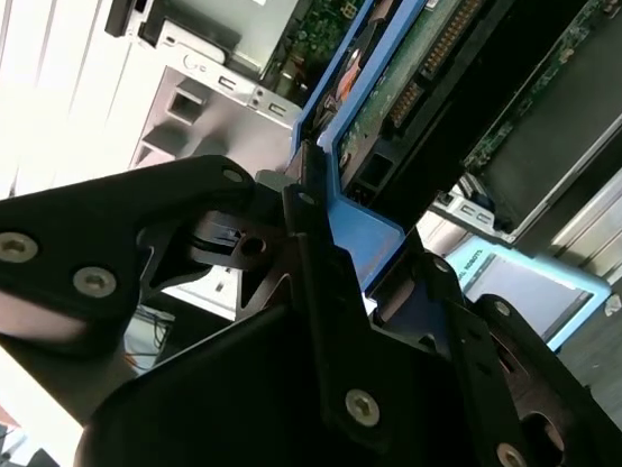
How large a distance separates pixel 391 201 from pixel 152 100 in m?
0.415

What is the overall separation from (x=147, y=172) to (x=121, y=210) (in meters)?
0.015

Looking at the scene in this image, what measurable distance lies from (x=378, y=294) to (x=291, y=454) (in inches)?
3.09

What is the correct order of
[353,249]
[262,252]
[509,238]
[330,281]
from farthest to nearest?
[509,238], [353,249], [262,252], [330,281]

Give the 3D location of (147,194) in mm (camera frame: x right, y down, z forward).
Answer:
(-33, -8, 90)

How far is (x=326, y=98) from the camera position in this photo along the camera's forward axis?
0.712 ft

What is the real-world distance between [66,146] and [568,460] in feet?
1.823

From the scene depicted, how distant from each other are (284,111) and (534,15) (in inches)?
8.42

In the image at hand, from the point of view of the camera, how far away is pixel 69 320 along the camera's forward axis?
2.49 inches

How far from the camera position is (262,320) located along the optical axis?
0.265 ft

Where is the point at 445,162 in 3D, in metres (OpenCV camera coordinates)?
(0.040, -0.021, 0.130)

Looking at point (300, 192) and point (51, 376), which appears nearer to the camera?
point (51, 376)

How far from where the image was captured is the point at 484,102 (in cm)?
12.0

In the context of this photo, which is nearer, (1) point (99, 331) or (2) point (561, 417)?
(1) point (99, 331)

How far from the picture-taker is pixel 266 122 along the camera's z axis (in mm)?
480

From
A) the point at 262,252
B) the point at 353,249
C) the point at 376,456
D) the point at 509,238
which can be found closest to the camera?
the point at 376,456

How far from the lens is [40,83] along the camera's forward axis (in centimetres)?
47.2

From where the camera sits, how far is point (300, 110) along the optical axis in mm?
307

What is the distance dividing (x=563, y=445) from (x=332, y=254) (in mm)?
63

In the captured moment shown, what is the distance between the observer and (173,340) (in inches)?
51.92

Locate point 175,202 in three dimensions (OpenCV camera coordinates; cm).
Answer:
(-2.8, -0.6, 9.2)

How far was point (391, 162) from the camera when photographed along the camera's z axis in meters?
0.132

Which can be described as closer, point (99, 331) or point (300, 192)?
point (99, 331)
